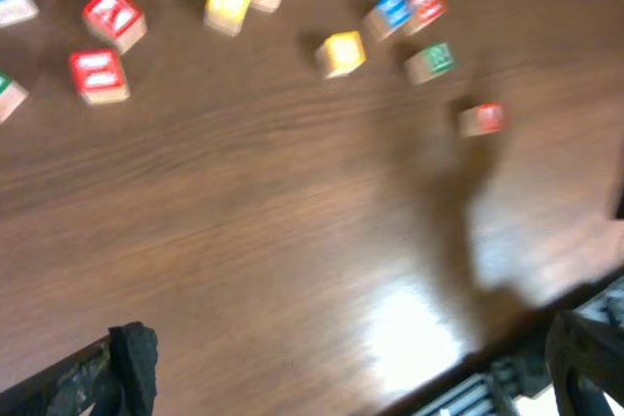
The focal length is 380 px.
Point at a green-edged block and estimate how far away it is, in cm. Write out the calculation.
Pixel: (440, 61)
Edges: (436, 45), (444, 72)
Apparent size = sqrt((444 - 436)^2 + (72 - 45)^2) = 28 px
Physical size: about 3.0 cm
Depth = focal length * physical size / apparent size = 380 * 3.0 / 28 = 40.7 cm
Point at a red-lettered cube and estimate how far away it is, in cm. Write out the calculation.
Pixel: (97, 65)
Edges: (94, 51), (104, 102)
Apparent size = sqrt((104 - 94)^2 + (102 - 51)^2) = 52 px
Physical size: about 3.9 cm
Depth = focal length * physical size / apparent size = 380 * 3.9 / 52 = 28.5 cm
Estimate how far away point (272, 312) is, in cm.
36.5
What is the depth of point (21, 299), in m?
0.291
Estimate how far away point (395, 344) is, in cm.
41.6
